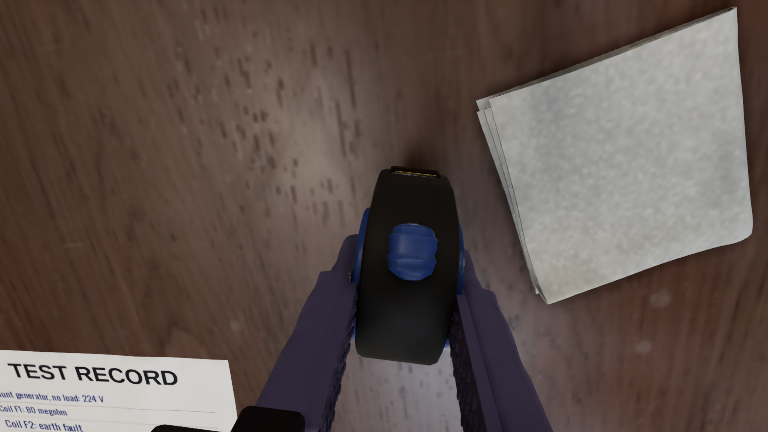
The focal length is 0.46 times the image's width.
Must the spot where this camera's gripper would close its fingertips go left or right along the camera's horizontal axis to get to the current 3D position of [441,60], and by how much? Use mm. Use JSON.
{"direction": "right", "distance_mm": 20}

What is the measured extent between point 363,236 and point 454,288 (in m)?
0.036

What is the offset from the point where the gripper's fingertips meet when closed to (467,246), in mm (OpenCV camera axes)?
(40, 0, 52)

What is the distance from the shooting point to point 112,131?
8.27 inches

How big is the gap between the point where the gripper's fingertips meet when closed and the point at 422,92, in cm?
8.8

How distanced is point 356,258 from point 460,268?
0.036m

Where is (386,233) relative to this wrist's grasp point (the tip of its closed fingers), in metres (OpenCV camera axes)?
(-0.009, -0.013, -0.047)

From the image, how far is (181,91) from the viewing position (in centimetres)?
20.0

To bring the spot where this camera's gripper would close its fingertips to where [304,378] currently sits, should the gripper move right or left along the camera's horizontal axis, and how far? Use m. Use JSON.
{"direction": "left", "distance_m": 0.027}

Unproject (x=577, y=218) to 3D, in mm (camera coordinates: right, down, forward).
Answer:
(108, 1, 205)

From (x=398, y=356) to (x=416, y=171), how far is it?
77mm

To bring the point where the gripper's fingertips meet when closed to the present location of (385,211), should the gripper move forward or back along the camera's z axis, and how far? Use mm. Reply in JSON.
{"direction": "back", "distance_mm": 41}

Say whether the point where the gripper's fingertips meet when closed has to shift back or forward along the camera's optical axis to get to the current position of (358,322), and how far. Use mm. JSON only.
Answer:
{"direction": "back", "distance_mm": 44}

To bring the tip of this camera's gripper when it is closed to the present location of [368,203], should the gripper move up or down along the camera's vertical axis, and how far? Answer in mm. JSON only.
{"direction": "up", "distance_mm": 26}

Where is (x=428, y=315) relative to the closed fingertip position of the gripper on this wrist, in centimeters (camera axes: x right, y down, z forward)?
(0.5, 1.4, -4.9)

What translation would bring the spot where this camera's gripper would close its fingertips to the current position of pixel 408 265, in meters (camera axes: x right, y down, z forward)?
(-0.002, -0.003, -0.054)

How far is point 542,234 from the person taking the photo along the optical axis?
0.207 meters

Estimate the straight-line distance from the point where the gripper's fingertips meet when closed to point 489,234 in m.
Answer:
0.072

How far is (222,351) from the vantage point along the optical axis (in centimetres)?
25.6

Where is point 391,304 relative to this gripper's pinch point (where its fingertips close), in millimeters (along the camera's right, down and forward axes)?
(-7, 10, -49)
